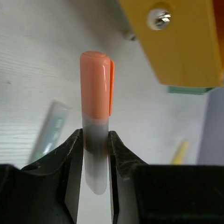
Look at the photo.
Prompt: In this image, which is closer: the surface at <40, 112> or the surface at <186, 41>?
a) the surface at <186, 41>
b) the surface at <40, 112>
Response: a

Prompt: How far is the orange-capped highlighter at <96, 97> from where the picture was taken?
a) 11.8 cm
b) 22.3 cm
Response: a

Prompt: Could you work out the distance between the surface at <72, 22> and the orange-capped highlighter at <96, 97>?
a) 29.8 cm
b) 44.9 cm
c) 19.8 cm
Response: c

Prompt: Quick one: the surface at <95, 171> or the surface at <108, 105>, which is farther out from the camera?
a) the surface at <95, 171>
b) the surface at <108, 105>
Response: a

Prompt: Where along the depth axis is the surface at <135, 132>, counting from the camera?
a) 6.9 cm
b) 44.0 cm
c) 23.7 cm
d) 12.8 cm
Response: b

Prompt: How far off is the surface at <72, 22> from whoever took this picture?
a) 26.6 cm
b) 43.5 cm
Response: a

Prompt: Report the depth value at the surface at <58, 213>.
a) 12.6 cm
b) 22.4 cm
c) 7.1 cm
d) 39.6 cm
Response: c

